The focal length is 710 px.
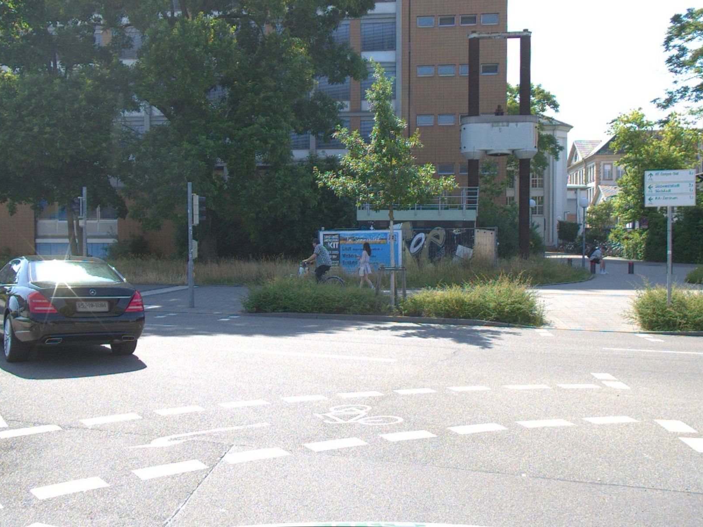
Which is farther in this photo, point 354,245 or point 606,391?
point 354,245

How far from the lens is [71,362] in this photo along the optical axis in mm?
10170

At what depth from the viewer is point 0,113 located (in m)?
26.5

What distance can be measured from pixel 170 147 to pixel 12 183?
9094 mm

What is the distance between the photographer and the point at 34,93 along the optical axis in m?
26.4

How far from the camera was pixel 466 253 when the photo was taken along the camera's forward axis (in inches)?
1091

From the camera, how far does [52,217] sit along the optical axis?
150ft

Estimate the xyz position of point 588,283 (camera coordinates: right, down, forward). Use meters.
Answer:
(8.53, 0.70, 25.77)

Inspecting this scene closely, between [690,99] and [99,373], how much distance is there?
44.1 m

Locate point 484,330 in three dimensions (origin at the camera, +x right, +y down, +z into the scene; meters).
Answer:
(2.82, 1.37, 15.15)

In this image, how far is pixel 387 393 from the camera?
8047mm

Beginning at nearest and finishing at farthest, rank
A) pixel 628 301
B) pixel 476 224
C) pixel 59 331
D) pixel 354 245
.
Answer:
pixel 59 331 < pixel 628 301 < pixel 354 245 < pixel 476 224

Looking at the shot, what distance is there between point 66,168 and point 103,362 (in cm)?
2165

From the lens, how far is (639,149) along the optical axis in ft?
165

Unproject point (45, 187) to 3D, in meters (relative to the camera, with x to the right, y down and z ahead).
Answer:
(-14.56, -3.43, 33.29)

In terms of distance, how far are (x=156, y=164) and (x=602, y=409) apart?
79.1ft

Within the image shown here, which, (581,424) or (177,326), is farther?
(177,326)

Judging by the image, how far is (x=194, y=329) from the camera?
15.0 metres

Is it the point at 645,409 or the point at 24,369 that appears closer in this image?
the point at 645,409

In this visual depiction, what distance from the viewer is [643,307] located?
16021 mm

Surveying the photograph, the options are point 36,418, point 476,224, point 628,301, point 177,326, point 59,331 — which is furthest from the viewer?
point 476,224

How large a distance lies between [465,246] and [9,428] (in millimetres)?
23019

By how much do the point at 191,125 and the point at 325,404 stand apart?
24.9 metres
